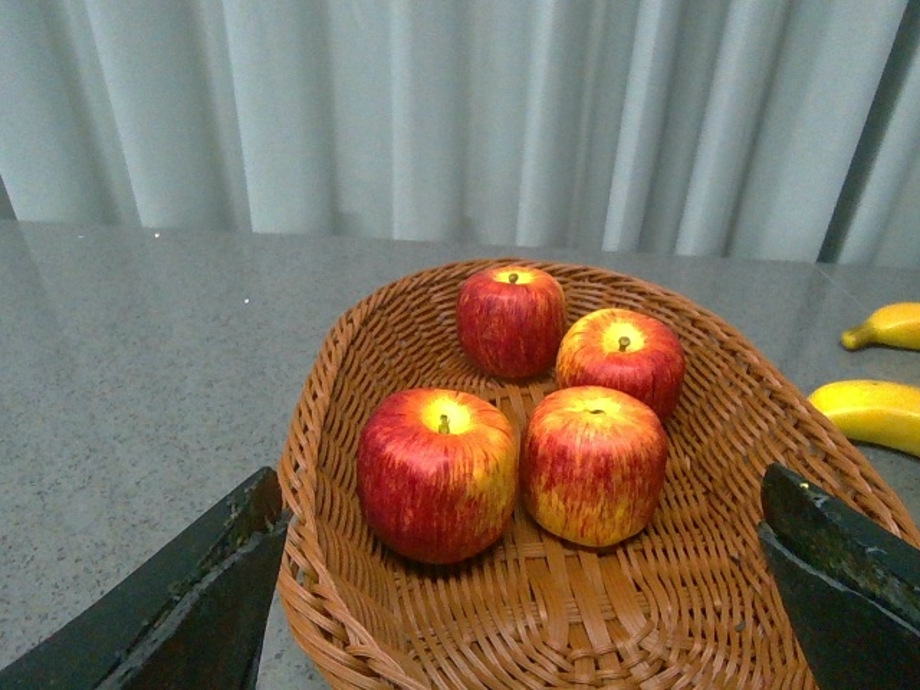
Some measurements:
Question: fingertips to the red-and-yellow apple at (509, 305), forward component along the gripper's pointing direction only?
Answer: 23.1 cm.

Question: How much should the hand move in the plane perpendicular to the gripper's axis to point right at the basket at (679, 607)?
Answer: 8.2 cm to the right and 13.9 cm down.

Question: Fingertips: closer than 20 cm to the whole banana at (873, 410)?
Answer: No.

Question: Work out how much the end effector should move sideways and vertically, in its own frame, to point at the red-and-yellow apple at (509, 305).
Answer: 2.1 cm to the right and 7.6 cm down.

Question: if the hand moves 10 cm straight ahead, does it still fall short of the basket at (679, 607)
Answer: No.

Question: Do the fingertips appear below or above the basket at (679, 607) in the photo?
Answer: Above.

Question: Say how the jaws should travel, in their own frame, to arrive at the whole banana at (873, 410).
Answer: 24.0 cm to the right, 13.1 cm down and 20.1 cm forward.

